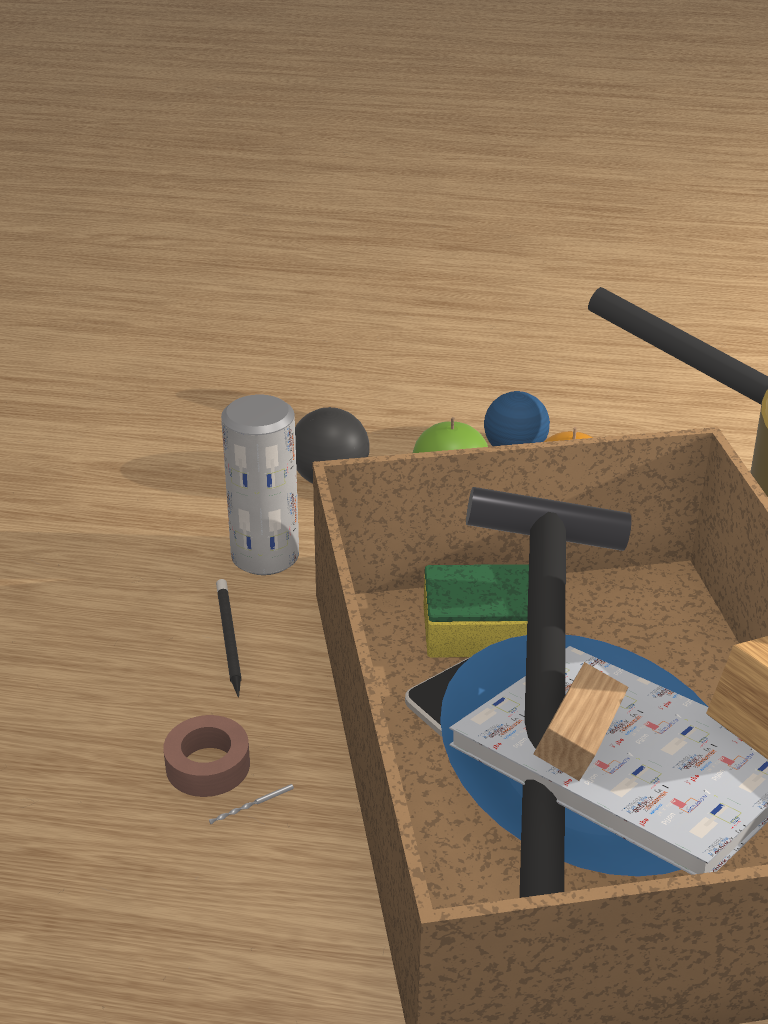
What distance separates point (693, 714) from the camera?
82.3 cm

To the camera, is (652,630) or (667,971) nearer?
(667,971)

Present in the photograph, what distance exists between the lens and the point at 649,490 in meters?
1.013

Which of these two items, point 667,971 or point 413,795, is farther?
point 413,795

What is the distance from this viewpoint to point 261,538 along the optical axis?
1.019 metres

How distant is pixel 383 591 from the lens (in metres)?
1.025

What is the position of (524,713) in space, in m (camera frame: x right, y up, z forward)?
(0.086, -0.123, 0.827)

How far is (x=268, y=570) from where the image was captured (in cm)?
103.7

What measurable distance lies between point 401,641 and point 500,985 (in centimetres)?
34.0

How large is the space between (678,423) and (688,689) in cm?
39.0

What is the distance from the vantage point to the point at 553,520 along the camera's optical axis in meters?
0.920

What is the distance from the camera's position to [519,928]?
2.127 ft

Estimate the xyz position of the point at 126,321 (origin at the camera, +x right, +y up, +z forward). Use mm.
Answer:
(-263, 195, 1388)

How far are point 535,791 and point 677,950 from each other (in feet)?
0.420

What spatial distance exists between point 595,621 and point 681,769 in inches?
9.15

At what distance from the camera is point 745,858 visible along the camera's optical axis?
0.817 metres

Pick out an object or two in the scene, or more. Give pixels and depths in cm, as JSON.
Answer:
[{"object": "hammer", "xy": [545, 647], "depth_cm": 84.5}]

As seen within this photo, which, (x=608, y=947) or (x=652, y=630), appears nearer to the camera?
(x=608, y=947)
